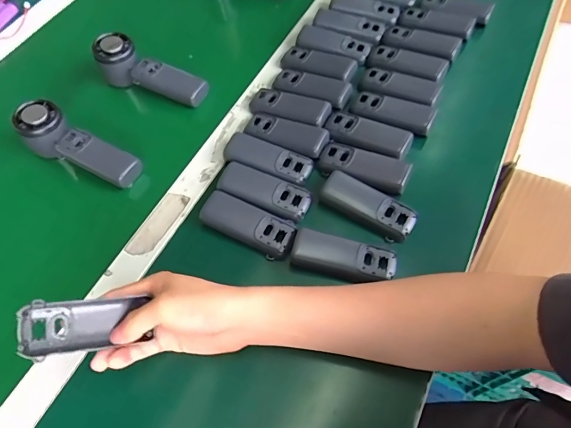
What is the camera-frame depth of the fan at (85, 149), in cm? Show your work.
Opposite edges: (15, 109), (131, 185)
True span across the line of sight ≈ 17.1 cm
Span in pixels = √((131 - 15)² + (185 - 109)²) = 139 px
Focal length ≈ 420 px
Depth = focal length · true span / span in pixels = 420 · 17.1 / 139 = 51.7 cm
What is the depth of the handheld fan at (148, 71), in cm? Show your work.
Opposite edges: (93, 43), (199, 105)
True span across the line of sight ≈ 16.9 cm
Span in pixels = √((199 - 93)² + (105 - 43)²) = 123 px
Depth = focal length · true span / span in pixels = 420 · 16.9 / 123 = 57.7 cm
